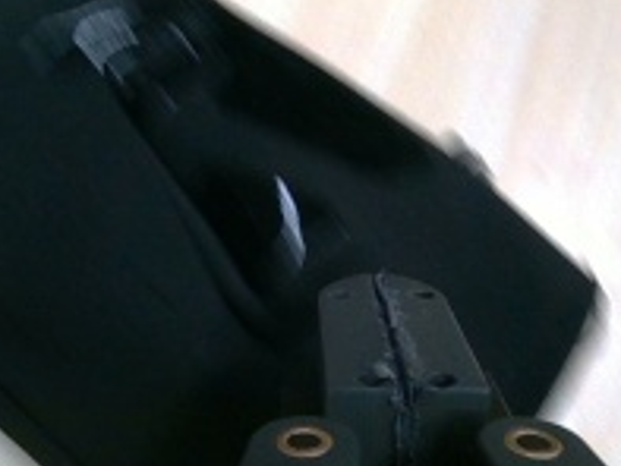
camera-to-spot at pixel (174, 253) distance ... 0.127 m
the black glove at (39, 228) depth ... 0.120 m
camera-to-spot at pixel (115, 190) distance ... 0.130 m
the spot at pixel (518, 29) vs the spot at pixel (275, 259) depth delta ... 0.056 m
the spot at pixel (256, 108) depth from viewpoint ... 0.156 m
